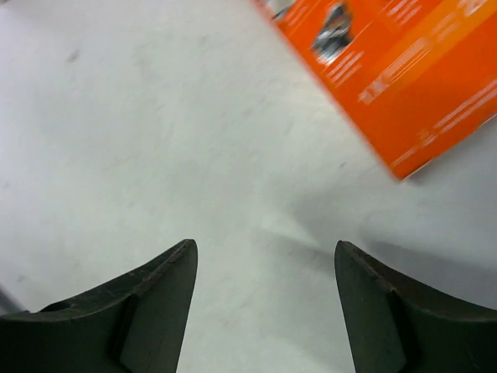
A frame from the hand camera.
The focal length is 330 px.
- How far laterally do the gripper fingers have to travel to be aligned with the orange pack? A rough figure will do. Answer in a sentence.
- In the left-right direction, the orange pack is displaced from the claw by 59mm to the right.
- The orange pack: still ahead of the fingertips after they advance 10mm in the direction they face? Reply YES or NO.
- YES.
